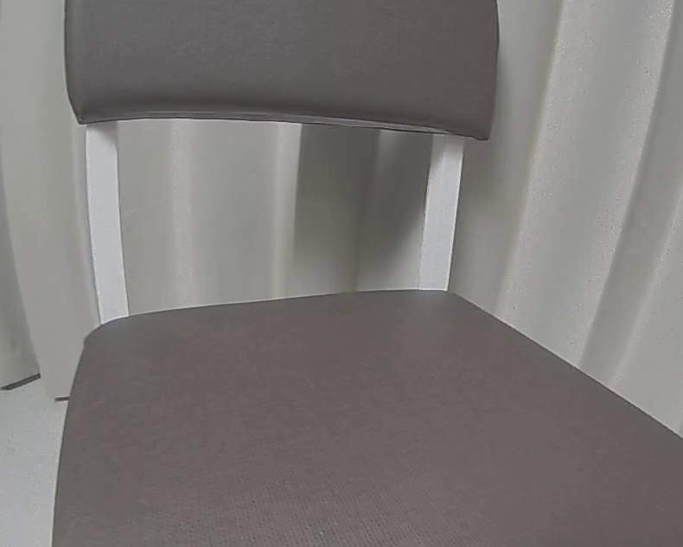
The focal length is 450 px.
**Question:** Find the depth of the point at (92, 14). Give it in centimetres.
**Answer:** Its depth is about 30.0 centimetres.

**Question:** farther from camera: the point at (318, 530) or the point at (344, 176)?
**Answer:** The point at (344, 176) is the farther one.

**Question:** How far is the point at (440, 388) from where the picture was taken, in centimetres?
**Answer:** 28.4 centimetres, roughly.

**Question:** In terms of distance from the camera, does the point at (515, 67) exceed the point at (105, 174)?
**Answer:** Yes

**Question:** Let me know the depth of the point at (590, 368). Give it in centimetres.
**Answer:** 59.2 centimetres, roughly.

**Question:** What's the distance between the point at (440, 388) and the point at (344, 176), in centimetres?
**Answer:** Looks like 38.8 centimetres.

**Question:** Length of the straight line joining the point at (318, 530) and the point at (590, 368), in centimetres?
**Answer:** The distance is about 57.4 centimetres.

